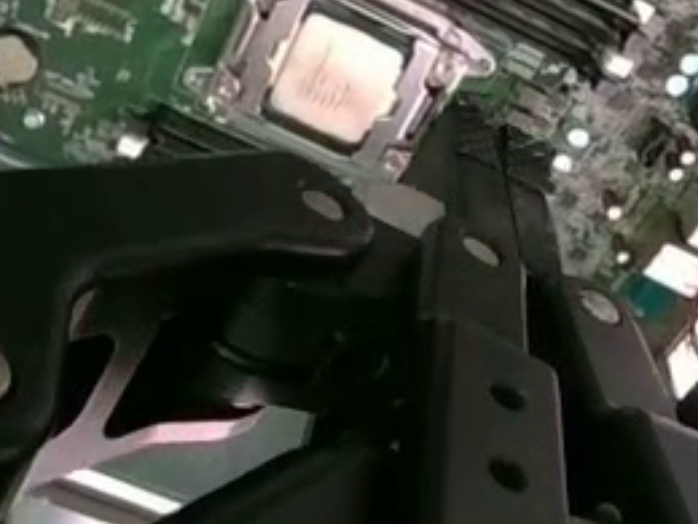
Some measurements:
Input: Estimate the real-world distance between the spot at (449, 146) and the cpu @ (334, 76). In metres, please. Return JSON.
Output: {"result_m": 0.251}
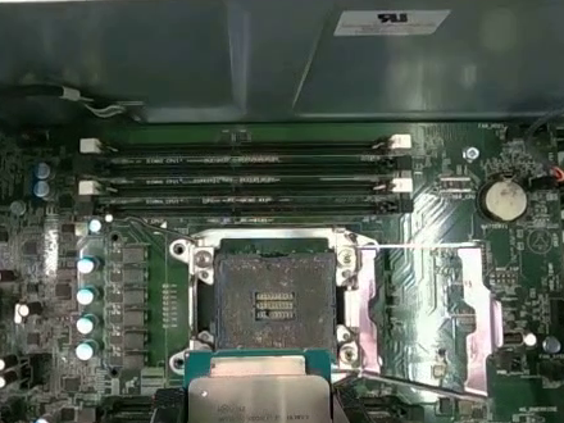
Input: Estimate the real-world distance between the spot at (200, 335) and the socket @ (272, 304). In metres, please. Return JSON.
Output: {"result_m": 0.038}
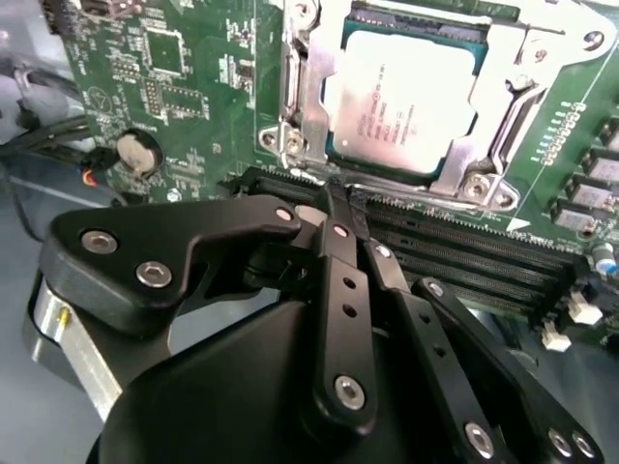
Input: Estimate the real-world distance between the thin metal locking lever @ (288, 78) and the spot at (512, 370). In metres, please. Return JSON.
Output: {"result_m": 0.111}
